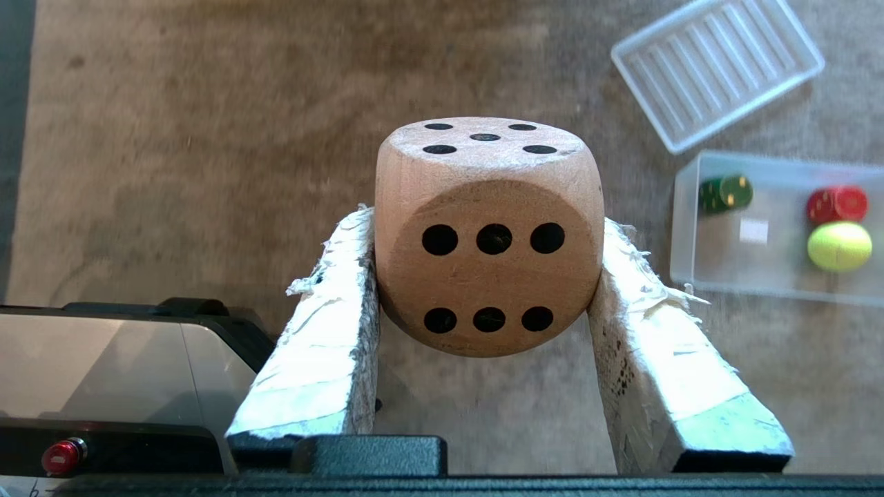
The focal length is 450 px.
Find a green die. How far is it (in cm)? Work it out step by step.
Pixel: (726, 192)
Endpoints: (722, 177), (727, 210)
Size in pixels = √((727 - 722)² + (210 - 177)²) = 33 px
Physical size ≈ 4.6 cm
Distance = focal length × physical size / size in pixels = 450 × 4.6 / 33 = 62.7 cm
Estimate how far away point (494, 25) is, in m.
0.677
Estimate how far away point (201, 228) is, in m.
0.664
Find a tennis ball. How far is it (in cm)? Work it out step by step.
Pixel: (839, 242)
Endpoints: (839, 221), (839, 271)
Size in pixels = 271 - 221 = 50 px
Physical size ≈ 7.0 cm
Distance = focal length × physical size / size in pixels = 450 × 7.0 / 50 = 63.0 cm
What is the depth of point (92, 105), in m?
0.676
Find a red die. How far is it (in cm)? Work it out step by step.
Pixel: (836, 202)
Endpoints: (835, 186), (838, 220)
Size in pixels = √((838 - 835)² + (220 - 186)²) = 34 px
Physical size ≈ 4.7 cm
Distance = focal length × physical size / size in pixels = 450 × 4.7 / 34 = 62.2 cm
